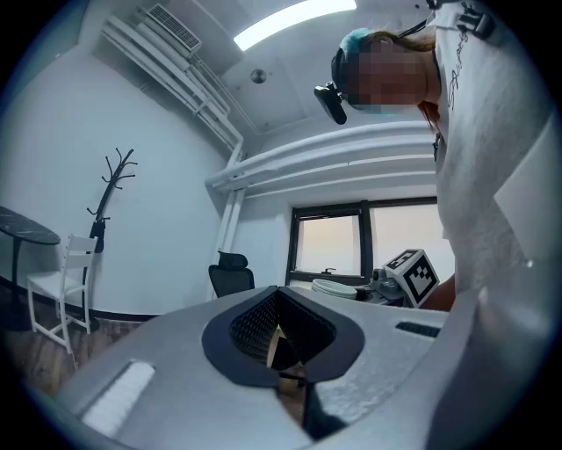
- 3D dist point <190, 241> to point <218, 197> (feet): 3
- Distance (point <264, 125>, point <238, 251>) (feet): 7
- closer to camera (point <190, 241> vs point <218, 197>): point <190, 241>
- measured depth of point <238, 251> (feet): 6
